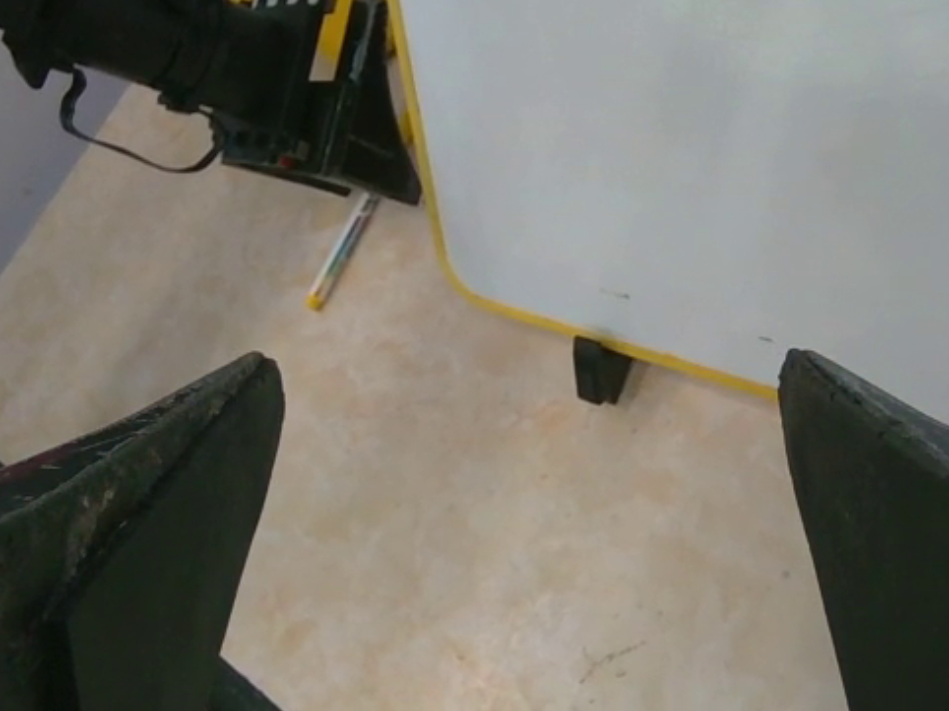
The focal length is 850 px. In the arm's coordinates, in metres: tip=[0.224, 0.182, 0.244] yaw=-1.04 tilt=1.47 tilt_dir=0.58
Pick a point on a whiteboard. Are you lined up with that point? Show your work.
Whiteboard: at (898, 52)
Going straight down, the gripper lands at: (804, 610)
Gap right in the picture ≈ 0.079 m
Gap up in the picture ≈ 0.124 m
Picture right, in the arm's axes = (cos(yaw), sin(yaw)) = (cos(-1.04), sin(-1.04)) = (0.506, -0.862)
Picture up, in the arm's axes = (-sin(yaw), cos(yaw)) = (0.862, 0.506)
Move = gap right × picture right + gap up × picture up = 0.079 × (0.506, -0.862) + 0.124 × (0.862, 0.506) = (0.147, -0.005) m
New position = tip + move = (0.224, 0.182) + (0.147, -0.005) = (0.371, 0.177) m
Distance to move = √(0.147² + (-0.005)²) = 0.147 m
Lined up (within 0.02 m)? 0.147 ≥ 0.02, so no
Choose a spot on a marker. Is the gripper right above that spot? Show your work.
Marker: at (323, 284)
Going straight down, the gripper lands at: (804, 610)
Gap right in the picture ≈ -0.254 m
Gap up in the picture ≈ 0.207 m
Picture right, in the arm's axes = (cos(yaw), sin(yaw)) = (cos(-1.04), sin(-1.04)) = (0.506, -0.862)
Picture up, in the arm's axes = (-sin(yaw), cos(yaw)) = (0.862, 0.506)
Move = gap right × picture right + gap up × picture up = -0.254 × (0.506, -0.862) + 0.207 × (0.862, 0.506) = (0.050, 0.324) m
New position = tip + move = (0.224, 0.182) + (0.050, 0.324) = (0.274, 0.506) m
Distance to move = √(0.050² + 0.324²) = 0.328 m
Lined up (within 0.02 m)? 0.328 ≥ 0.02, so no
